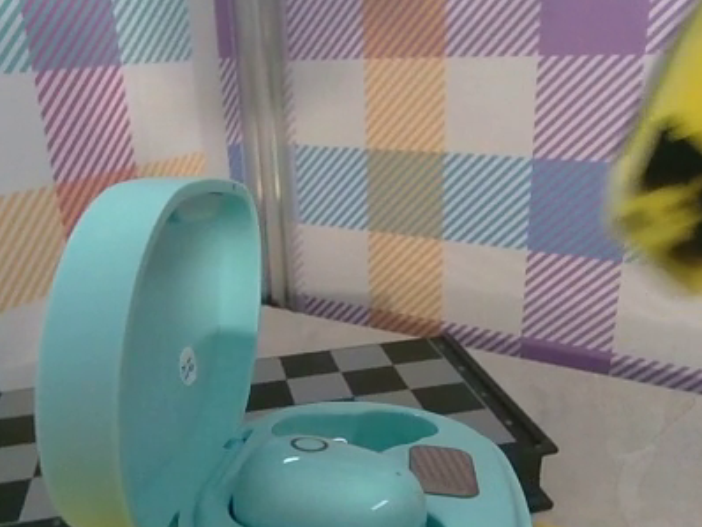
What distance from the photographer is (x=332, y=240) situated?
785 millimetres

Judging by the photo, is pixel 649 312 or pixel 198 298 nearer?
pixel 198 298

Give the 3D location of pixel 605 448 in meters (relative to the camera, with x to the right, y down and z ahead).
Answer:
(0.176, 0.128, 0.469)

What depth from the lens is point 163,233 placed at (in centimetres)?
8.2

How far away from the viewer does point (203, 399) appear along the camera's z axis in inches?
3.71

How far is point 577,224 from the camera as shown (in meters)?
0.63

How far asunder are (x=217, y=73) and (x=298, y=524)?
0.71 m

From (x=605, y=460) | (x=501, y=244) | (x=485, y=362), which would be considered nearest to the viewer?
(x=605, y=460)

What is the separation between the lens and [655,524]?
391mm

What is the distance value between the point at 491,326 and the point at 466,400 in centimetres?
26.1

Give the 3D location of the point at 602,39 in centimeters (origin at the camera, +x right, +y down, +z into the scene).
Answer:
(20.9, -18.5, 58.5)

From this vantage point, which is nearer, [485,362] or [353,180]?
[485,362]

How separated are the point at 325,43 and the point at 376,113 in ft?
0.30

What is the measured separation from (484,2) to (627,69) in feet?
0.46

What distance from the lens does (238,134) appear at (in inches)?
30.05

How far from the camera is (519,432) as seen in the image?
416mm

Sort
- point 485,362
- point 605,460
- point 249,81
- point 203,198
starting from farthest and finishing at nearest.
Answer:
1. point 249,81
2. point 485,362
3. point 605,460
4. point 203,198

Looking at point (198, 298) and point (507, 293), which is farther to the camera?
point (507, 293)

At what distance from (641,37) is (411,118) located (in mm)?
219

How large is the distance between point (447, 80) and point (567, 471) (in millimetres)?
382

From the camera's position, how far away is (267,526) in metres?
0.07

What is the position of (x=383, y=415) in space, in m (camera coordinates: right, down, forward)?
(0.005, 0.024, 0.106)

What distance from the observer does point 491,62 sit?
63.9cm
